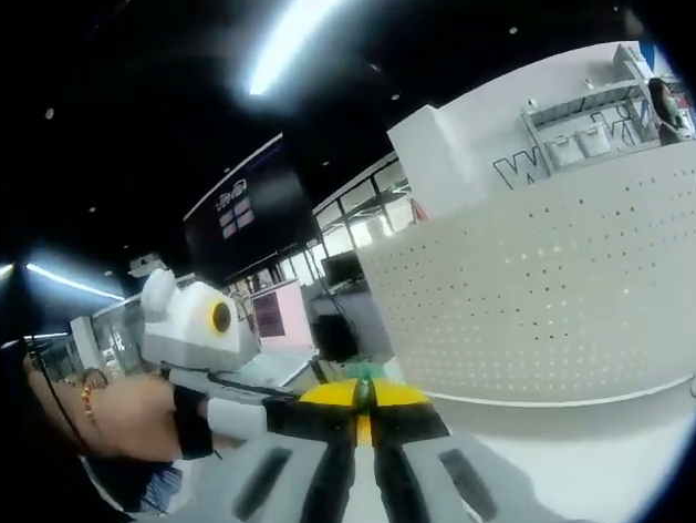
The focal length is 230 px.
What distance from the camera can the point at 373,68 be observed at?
1764 mm

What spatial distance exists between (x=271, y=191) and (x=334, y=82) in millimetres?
2077

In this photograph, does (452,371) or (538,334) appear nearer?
(538,334)

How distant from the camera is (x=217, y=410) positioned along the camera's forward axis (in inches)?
3.66

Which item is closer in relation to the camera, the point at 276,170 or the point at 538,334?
the point at 538,334

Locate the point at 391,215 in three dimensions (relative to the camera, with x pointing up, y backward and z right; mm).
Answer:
(844, -4186, 784)

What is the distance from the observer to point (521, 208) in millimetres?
237

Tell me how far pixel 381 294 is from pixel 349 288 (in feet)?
7.74

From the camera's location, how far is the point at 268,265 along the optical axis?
2.242 ft

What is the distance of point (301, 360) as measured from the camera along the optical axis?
667 millimetres

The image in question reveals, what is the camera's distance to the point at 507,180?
209.4cm

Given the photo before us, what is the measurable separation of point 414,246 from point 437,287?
0.08m

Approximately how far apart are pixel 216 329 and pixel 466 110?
3.17 meters

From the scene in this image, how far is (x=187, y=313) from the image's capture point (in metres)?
0.13

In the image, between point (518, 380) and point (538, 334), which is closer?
point (538, 334)

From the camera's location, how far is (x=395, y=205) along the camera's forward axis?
13.303ft

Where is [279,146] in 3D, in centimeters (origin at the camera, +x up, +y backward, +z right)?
(33.4, -60.5, -20.3)

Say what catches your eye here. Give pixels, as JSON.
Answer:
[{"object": "hook", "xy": [364, 387]}]
